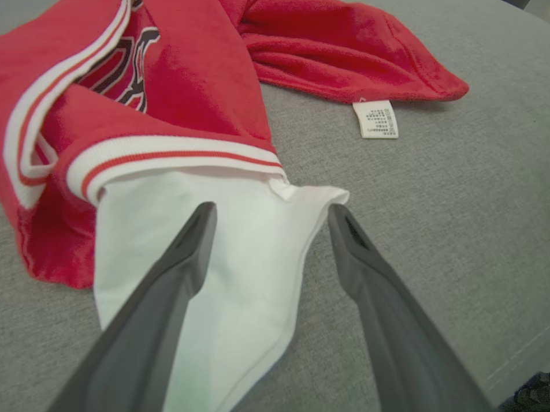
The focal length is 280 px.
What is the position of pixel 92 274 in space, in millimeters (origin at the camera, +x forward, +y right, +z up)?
(115, -76, -29)

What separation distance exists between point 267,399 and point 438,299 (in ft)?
0.316

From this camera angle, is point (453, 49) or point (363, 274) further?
point (453, 49)

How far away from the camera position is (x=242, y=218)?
0.427 feet

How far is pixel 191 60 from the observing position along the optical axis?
145 millimetres

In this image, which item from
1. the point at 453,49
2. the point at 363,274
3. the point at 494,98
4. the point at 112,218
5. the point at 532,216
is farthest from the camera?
the point at 453,49

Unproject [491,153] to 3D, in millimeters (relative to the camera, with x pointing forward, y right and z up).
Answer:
(200, 152, 37)

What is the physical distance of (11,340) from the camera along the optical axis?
4.25 inches

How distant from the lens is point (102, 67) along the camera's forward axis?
0.474 ft

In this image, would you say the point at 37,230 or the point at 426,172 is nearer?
the point at 37,230

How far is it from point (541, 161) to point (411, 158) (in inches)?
4.28

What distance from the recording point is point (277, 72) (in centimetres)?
20.0

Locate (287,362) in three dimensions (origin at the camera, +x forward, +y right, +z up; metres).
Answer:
(0.122, 0.006, -0.067)

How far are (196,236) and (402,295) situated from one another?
5.8 centimetres

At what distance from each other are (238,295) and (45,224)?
0.085m

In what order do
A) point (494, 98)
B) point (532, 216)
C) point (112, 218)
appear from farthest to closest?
1. point (494, 98)
2. point (532, 216)
3. point (112, 218)

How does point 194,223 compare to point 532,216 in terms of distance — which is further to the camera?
point 532,216

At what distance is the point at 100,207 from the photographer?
102 millimetres

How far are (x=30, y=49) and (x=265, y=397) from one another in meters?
0.202

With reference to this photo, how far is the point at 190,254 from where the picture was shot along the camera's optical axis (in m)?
0.079

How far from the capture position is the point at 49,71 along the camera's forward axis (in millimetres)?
122

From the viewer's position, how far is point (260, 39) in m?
0.200
